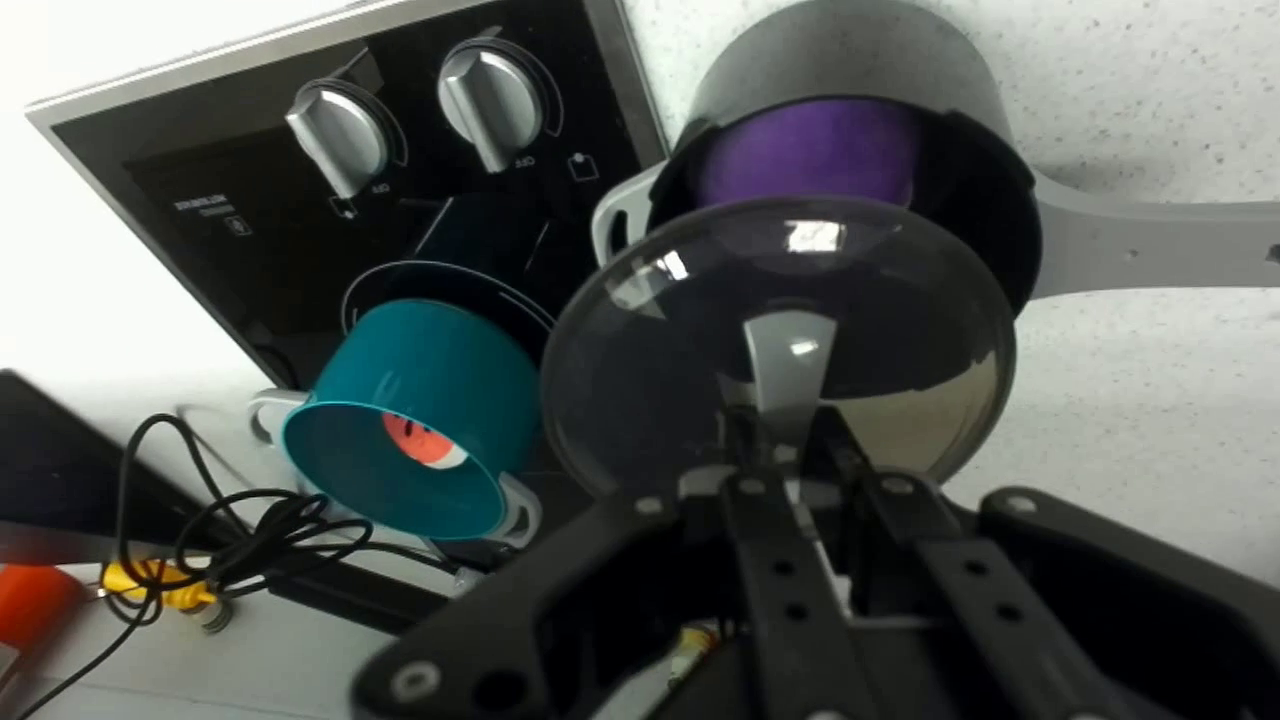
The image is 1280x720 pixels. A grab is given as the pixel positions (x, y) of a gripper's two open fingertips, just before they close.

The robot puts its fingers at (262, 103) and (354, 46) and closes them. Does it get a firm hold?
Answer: No

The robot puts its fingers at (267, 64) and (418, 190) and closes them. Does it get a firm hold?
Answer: Yes

